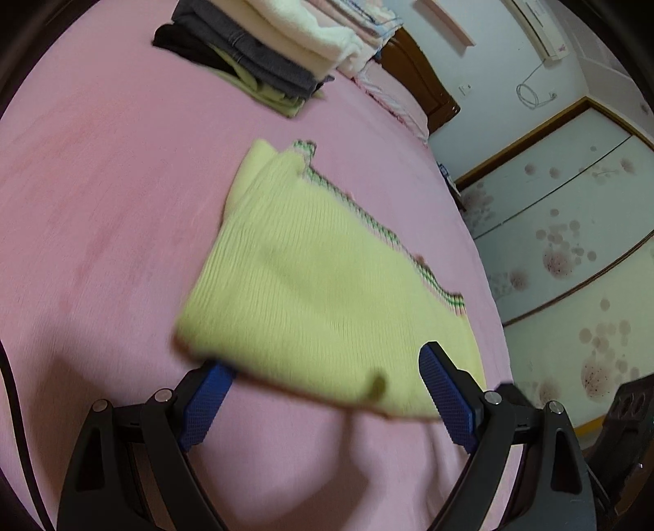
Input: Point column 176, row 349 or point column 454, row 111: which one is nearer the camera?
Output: point column 176, row 349
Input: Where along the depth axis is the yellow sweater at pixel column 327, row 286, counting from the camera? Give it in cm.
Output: 13.6
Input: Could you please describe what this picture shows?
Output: A wide-angle view from a gripper shows a yellow knitted item lying on a pink-covered bed, with a stack of folded fabrics, a wooden headboard and patterned pale panels in the background.
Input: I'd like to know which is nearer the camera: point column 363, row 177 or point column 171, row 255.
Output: point column 171, row 255
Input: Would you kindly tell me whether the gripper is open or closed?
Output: It is open.
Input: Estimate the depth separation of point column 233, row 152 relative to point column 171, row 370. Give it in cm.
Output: 9.4
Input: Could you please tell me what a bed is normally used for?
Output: A bed is normally used for sleeping or resting.
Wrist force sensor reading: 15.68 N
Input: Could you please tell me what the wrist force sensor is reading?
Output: The wrist force sensor is reading 15.68 N.
